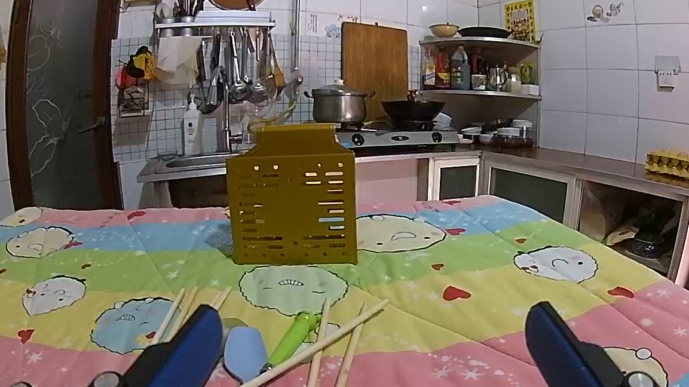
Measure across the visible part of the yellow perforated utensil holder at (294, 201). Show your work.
True size ≈ 15.1 cm
Edge pixels: (227, 196), (355, 193)
Size in pixels = √((355 − 227)² + (196 − 193)²) = 128 px
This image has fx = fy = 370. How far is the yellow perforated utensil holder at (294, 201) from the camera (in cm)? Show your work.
Distance = focal length × true size ÷ size in pixels = 370 × 15.1 ÷ 128 = 43.6 cm
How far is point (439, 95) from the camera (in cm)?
219.7
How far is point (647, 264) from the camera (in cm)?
109.5
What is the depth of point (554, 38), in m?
1.85
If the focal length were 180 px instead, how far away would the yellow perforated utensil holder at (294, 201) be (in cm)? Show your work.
Distance = focal length × true size ÷ size in pixels = 180 × 15.1 ÷ 128 = 21.2 cm
